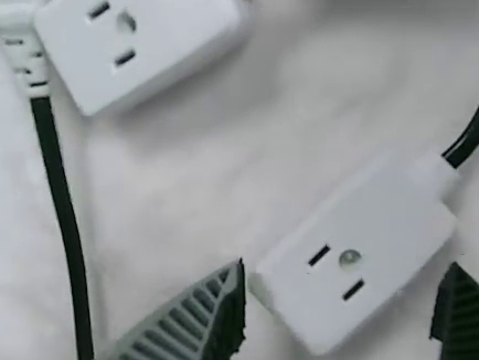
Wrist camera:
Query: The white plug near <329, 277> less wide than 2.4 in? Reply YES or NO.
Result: YES
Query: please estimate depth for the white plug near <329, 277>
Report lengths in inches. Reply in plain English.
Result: 4.8 in.
